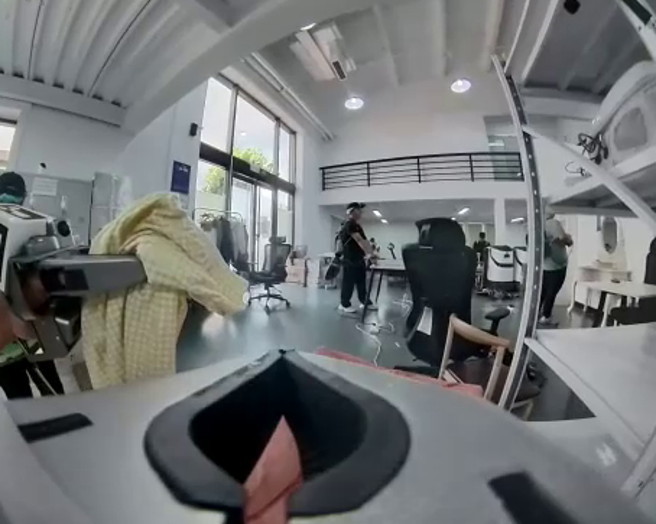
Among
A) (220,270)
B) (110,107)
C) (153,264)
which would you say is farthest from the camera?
(110,107)

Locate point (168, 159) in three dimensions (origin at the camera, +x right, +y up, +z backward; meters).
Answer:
(-2.197, 1.446, -2.334)

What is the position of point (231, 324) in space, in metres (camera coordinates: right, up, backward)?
(-1.218, -0.832, -2.604)

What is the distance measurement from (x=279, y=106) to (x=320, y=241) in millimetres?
4240

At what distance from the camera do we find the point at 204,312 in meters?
2.88

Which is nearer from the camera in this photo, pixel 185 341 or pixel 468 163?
pixel 185 341

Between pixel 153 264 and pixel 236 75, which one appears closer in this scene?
pixel 153 264

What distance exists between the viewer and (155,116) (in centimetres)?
156.9

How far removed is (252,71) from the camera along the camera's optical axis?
11.781ft

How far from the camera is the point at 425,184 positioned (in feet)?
19.70

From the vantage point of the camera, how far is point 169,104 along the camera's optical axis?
1.45m

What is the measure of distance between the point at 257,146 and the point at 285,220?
2144 millimetres

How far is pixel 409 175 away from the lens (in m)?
6.18

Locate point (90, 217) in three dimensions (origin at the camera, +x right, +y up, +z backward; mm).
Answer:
(-2214, 392, -1283)

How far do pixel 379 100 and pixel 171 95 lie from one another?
673.3cm

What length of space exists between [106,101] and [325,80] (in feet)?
16.83

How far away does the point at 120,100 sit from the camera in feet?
4.52

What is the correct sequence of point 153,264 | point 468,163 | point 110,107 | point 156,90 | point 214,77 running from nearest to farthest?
point 153,264 < point 156,90 < point 110,107 < point 214,77 < point 468,163

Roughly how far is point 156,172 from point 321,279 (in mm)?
4109

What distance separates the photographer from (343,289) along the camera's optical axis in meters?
3.34

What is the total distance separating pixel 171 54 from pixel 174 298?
231.8 cm

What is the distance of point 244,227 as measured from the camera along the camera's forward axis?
366.4 cm
